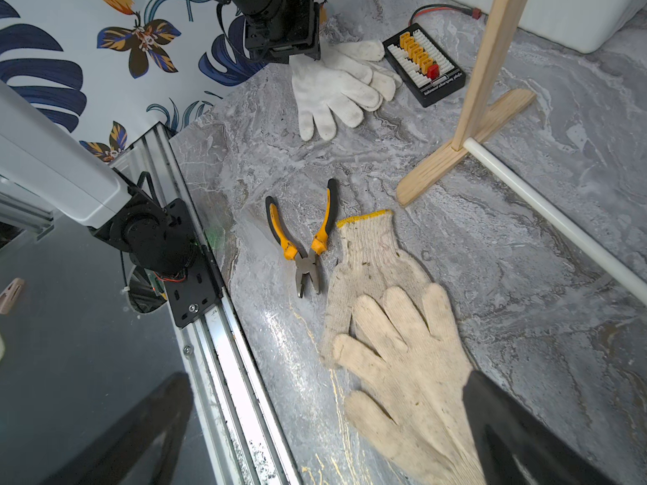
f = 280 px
Query: Would you say my fingertips are to the left of the pliers at column 306, row 262?
Result: No
Query: Is the gripper to the left or right of the overlapping cream gloves at column 396, row 330 in the image?
Result: Left
